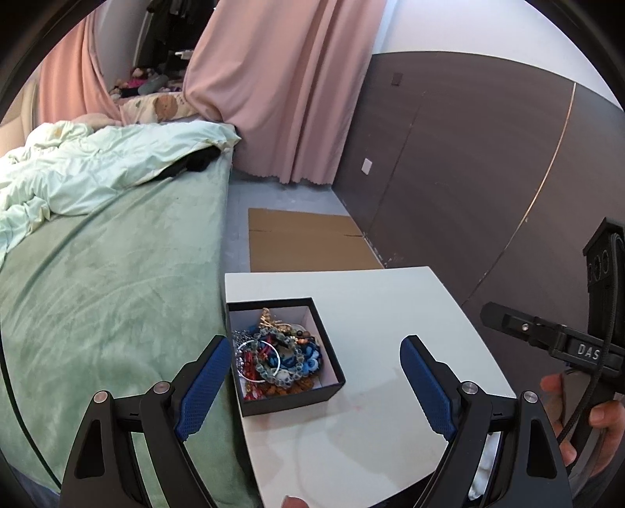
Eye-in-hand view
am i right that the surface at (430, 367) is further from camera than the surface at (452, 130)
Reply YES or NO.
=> NO.
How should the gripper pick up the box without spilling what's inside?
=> Grip opposite sides and keep it level
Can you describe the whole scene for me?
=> A bedroom is seen from behind a pair of black gripper fingers with blue pads, with an open dark box of colorful beaded jewelry on a white table. To the left is a bed with a green cover and a rumpled pale blanket, and pink curtains hang behind it. A flat piece of cardboard lies on the floor near a dark paneled wall, and a hand holds another black device at the right.
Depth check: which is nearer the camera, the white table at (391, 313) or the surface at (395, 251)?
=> white table at (391, 313)
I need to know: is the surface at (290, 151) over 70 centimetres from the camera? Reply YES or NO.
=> YES.
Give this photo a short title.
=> Box of beaded jewelry beside a bed
